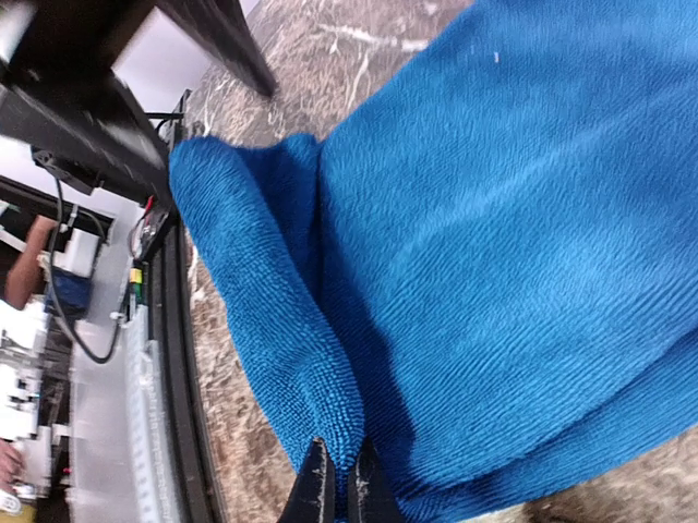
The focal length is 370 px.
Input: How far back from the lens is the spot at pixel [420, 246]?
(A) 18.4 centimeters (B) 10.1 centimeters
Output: B
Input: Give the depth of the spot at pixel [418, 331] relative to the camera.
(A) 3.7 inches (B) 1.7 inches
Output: A
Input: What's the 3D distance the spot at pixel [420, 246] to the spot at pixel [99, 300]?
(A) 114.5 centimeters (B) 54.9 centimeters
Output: B
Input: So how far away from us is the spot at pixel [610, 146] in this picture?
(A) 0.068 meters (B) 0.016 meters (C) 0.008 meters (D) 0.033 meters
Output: A
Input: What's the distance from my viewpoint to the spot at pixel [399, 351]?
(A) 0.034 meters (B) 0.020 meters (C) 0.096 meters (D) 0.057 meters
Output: C
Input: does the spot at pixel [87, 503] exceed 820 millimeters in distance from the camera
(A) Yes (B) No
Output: B
